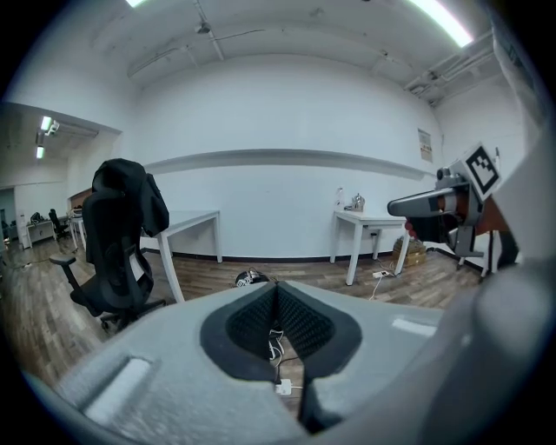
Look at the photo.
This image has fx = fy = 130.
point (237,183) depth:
1.64 m
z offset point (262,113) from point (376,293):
0.25 m
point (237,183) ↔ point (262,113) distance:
0.94 m
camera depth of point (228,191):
1.65 m
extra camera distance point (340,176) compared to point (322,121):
0.26 m
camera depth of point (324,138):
1.40 m
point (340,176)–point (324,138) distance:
0.53 m
